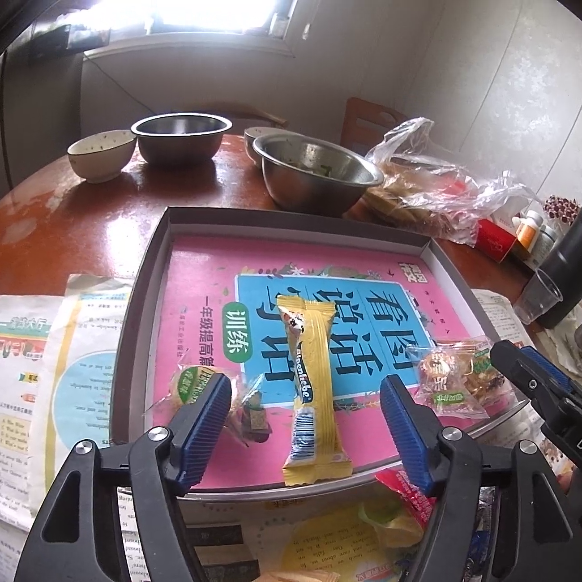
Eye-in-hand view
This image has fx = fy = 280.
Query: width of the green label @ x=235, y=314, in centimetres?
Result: 2.0 cm
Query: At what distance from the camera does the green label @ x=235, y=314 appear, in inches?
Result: 7.8 in
